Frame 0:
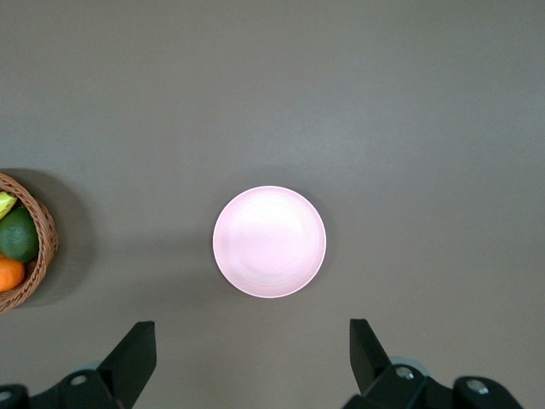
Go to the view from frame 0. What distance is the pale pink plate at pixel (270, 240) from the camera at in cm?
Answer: About 59.2 centimeters from the camera.
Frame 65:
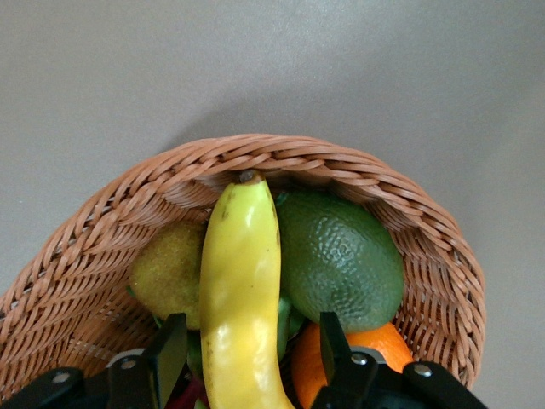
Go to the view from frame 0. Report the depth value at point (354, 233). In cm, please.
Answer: Its depth is about 59.8 centimeters.
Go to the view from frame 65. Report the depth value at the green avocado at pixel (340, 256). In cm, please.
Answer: It's roughly 15.4 centimeters from the lens.
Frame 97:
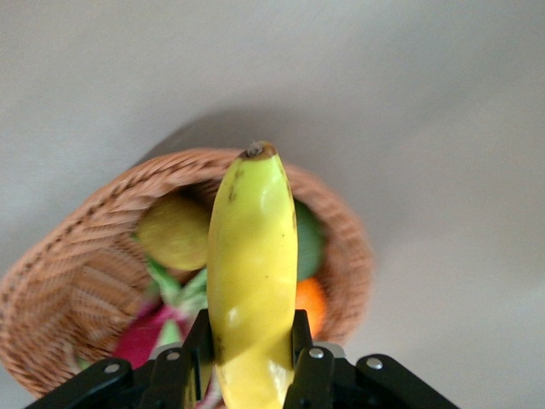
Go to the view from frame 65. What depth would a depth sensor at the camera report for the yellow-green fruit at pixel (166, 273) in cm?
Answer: Looks like 16.7 centimeters.
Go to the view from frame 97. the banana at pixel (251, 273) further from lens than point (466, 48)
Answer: no
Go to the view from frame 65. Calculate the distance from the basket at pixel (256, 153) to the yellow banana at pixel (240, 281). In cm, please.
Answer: 5.5 centimeters or so.
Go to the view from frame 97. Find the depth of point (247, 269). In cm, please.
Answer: It's about 12.2 centimeters away.
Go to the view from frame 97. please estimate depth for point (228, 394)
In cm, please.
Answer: Approximately 13.9 centimeters.
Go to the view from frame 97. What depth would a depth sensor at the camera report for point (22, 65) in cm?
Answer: Point (22, 65) sits about 25.1 centimeters away.
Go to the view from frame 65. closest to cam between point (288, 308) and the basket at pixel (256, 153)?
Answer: Going with the basket at pixel (256, 153).
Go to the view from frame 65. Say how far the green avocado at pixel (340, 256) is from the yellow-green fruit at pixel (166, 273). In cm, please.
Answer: They're about 8.7 centimeters apart.
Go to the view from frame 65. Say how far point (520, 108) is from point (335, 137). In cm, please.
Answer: About 12.2 centimeters, straight-line.
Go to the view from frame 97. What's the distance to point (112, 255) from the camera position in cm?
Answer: About 29.7 centimeters.
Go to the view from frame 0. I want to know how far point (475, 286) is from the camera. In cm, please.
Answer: The camera is 60.7 centimeters from point (475, 286).
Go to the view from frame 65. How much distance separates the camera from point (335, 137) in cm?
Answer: Close to 21.3 centimeters.
